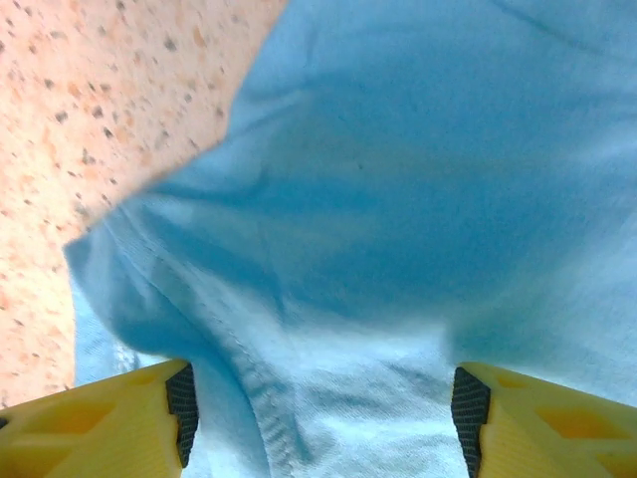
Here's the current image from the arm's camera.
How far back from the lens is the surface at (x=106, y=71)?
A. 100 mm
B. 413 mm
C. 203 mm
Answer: A
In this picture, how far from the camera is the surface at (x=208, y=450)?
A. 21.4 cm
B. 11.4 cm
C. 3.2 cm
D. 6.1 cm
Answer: B
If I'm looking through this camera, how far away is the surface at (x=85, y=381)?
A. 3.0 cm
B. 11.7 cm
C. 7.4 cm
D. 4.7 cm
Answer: B
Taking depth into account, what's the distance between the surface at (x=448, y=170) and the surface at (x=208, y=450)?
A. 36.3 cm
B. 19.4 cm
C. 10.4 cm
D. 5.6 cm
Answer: C
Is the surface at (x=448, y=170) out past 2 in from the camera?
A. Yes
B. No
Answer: A
